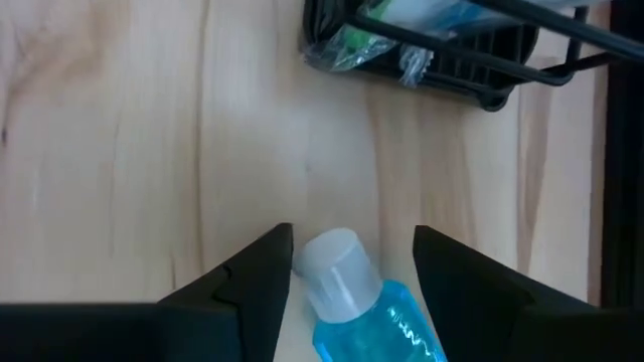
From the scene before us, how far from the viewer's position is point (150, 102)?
0.094m

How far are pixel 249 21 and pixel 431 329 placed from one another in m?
0.120

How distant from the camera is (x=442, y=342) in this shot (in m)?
0.086

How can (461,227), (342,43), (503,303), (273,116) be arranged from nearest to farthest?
(503,303) < (342,43) < (273,116) < (461,227)

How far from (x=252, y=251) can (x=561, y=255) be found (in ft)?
0.457

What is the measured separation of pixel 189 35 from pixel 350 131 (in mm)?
57

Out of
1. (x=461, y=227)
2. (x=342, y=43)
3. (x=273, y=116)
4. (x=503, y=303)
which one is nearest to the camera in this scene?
(x=503, y=303)

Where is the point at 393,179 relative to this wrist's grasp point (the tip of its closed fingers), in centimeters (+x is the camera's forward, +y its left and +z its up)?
(0.9, -1.5, 1.9)

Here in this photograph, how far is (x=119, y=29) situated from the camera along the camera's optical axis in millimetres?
91

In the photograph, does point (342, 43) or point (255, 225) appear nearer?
point (342, 43)

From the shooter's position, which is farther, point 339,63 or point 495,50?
point 495,50

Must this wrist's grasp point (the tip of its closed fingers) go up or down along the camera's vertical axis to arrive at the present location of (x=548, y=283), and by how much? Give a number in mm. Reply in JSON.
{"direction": "down", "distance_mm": 26}

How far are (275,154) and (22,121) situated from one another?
6.8 centimetres

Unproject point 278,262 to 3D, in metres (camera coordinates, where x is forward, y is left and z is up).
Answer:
(0.086, 0.012, -0.021)

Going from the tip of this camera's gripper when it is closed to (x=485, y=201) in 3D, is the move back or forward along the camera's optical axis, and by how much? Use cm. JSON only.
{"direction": "forward", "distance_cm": 2.2}

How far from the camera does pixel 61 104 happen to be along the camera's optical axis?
88 millimetres

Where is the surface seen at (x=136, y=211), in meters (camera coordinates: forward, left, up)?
(0.096, 0.055, -0.009)

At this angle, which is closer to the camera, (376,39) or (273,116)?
(376,39)

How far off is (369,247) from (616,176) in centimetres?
11.9

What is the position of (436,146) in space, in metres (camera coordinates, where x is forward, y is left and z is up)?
(0.122, -0.043, 0.013)

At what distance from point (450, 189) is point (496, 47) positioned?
0.169 feet

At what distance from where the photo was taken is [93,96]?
9.0 cm

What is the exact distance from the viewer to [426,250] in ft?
0.302

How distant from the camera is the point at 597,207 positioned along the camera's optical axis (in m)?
0.147

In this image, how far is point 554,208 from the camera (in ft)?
0.463

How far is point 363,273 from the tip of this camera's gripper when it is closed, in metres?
0.012

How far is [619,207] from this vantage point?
14.4cm
